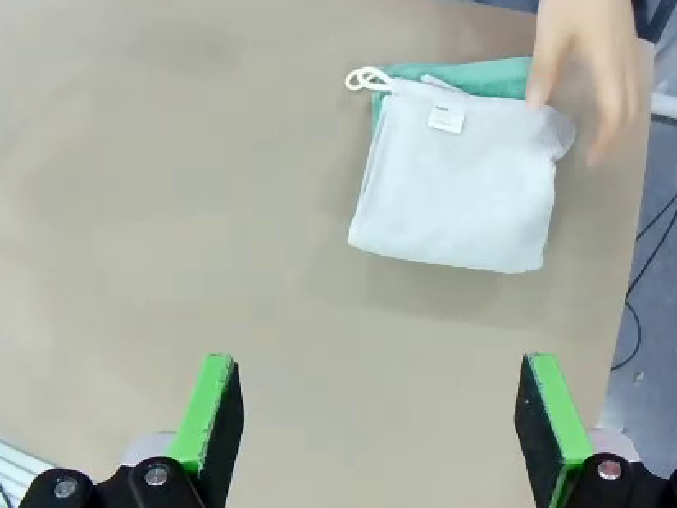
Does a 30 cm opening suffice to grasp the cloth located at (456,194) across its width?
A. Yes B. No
A

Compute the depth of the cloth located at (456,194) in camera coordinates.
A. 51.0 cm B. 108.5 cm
A

